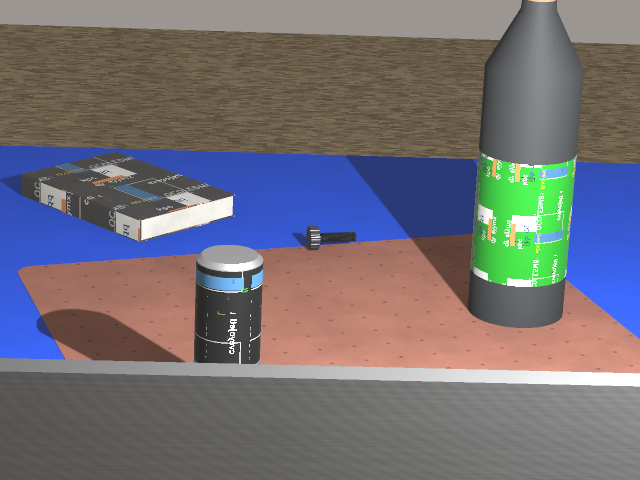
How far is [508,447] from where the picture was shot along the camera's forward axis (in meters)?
1.24

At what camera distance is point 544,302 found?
187.2cm

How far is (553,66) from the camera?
1801mm

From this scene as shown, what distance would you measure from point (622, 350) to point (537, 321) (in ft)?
0.28

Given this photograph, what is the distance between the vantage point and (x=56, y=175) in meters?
2.17

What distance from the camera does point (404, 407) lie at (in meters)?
1.23

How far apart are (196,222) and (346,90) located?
3771 millimetres

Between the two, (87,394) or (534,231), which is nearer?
(87,394)

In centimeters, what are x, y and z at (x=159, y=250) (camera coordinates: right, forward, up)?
(-15.8, 203.0, -1.0)

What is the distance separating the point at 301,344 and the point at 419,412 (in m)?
0.59

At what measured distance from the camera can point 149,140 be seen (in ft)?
17.40

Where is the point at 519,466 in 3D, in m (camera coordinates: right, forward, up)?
(0.121, 1.247, -0.137)

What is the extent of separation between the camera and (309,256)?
2.03m

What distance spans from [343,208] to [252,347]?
1.822 ft

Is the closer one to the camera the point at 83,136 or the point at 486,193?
the point at 486,193

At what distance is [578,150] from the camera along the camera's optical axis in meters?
5.38

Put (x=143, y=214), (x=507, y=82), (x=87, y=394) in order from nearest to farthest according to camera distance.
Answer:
(x=87, y=394) → (x=507, y=82) → (x=143, y=214)
